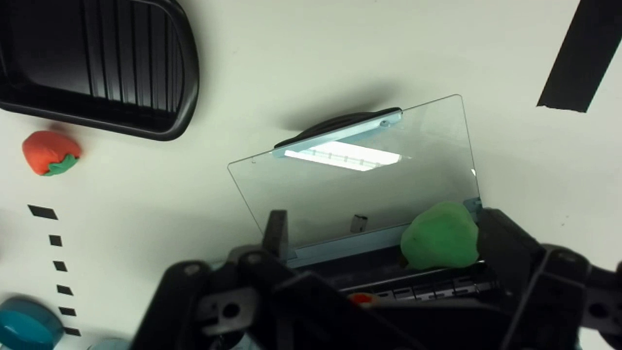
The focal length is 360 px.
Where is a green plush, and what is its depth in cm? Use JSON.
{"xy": [439, 237], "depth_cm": 33.9}
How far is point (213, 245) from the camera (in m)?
0.498
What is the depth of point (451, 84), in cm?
36.3
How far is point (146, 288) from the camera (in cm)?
55.5
